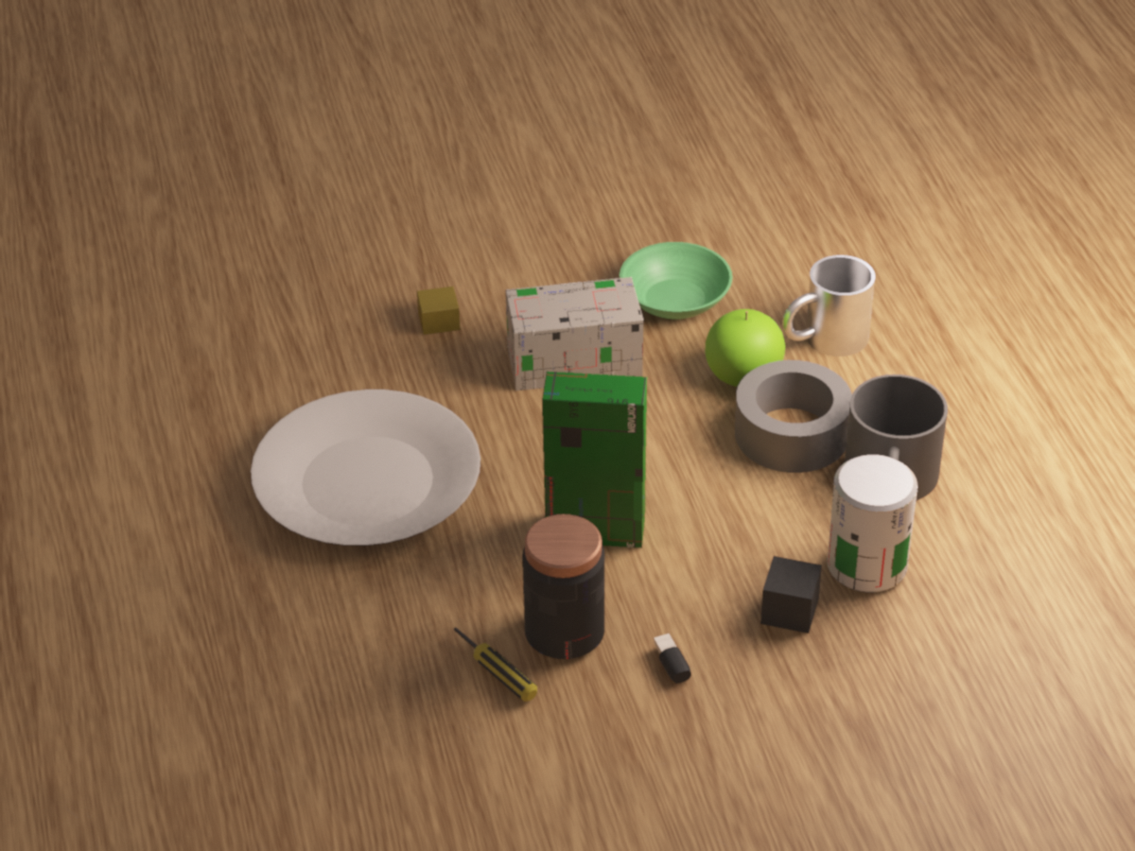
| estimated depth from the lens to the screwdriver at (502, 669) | 2.02 meters. |
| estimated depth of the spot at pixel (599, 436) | 2.07 meters. |
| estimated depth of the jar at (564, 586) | 1.99 meters. |
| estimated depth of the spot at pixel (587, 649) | 2.05 meters. |
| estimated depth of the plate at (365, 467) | 2.24 meters. |
